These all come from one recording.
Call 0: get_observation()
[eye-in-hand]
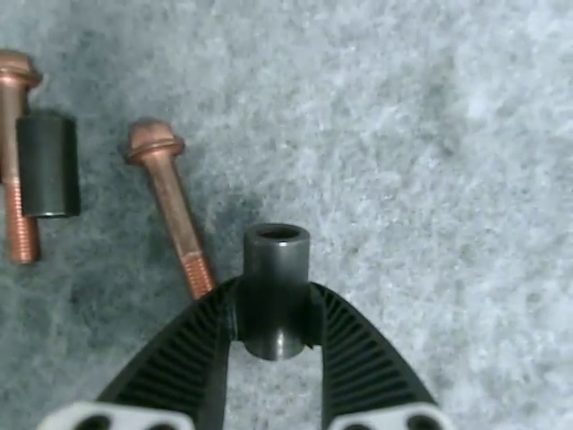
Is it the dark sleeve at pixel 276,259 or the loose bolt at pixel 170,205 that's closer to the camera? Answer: the dark sleeve
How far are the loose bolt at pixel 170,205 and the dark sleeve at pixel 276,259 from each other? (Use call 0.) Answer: 0.051 m
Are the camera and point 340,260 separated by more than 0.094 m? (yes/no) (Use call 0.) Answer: yes
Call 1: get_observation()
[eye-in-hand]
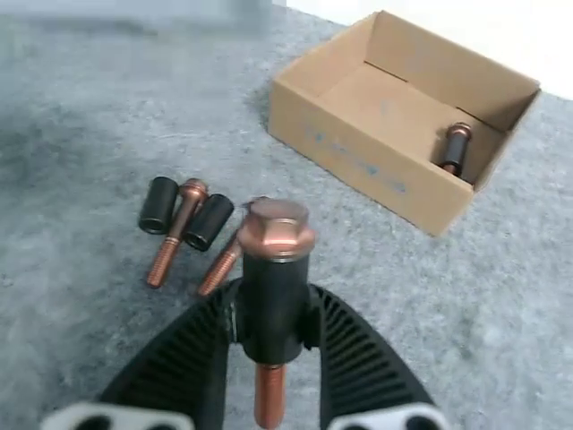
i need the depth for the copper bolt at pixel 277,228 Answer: 0.098 m
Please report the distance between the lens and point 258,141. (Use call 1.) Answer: 0.312 m
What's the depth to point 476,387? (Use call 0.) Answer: 0.134 m
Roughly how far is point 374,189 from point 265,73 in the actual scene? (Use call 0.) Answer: 0.057 m
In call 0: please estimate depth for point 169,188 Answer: 0.137 m
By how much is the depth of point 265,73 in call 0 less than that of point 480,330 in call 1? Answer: 0.092 m
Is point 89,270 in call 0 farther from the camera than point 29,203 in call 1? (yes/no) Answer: no
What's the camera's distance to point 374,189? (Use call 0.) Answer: 0.140 m
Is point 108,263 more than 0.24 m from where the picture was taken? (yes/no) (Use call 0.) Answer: no
